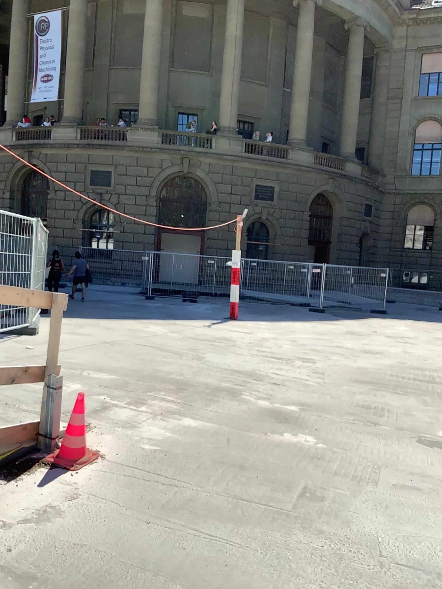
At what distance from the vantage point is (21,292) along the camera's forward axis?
3348 mm

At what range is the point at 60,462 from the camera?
332 cm

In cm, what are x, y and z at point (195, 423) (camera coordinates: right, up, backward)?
(-22, -110, -416)

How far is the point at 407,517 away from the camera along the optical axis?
2.92 meters

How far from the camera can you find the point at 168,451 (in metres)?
3.65

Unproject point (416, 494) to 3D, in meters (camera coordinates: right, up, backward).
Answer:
(1.27, -1.32, -3.21)

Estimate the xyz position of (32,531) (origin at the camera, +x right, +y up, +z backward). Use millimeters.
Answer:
(-998, -1256, -2594)

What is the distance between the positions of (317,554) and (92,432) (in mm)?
2039

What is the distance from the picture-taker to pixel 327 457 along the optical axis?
3.64 metres

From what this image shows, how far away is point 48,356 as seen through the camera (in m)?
3.55

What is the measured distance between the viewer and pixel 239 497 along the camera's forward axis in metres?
3.04

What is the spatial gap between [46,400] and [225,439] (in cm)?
139

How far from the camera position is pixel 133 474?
328 centimetres

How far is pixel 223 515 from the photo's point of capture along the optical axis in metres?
2.83

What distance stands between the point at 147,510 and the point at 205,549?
48 cm
